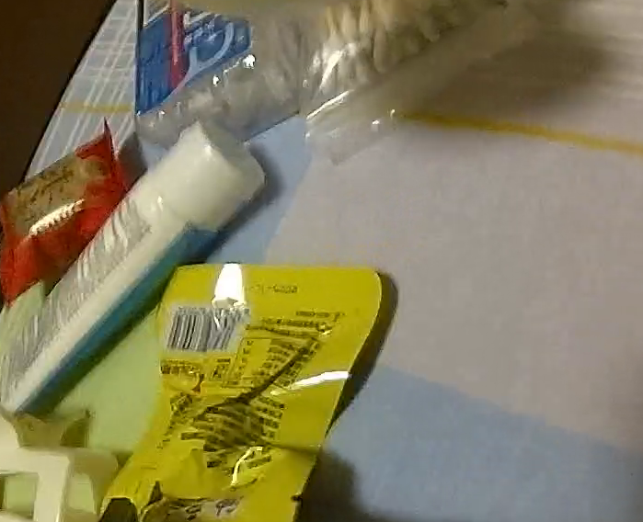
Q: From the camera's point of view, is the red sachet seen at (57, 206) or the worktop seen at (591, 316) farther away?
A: It's the red sachet.
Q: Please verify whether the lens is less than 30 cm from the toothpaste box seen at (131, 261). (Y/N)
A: Y.
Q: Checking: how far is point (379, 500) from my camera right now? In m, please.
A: Point (379, 500) sits about 0.156 m away.
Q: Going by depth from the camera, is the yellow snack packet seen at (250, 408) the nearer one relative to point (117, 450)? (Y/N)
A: Y.
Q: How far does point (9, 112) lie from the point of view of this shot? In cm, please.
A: Somewhere near 28.5 cm.
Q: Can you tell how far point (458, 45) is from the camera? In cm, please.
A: Roughly 19.0 cm.
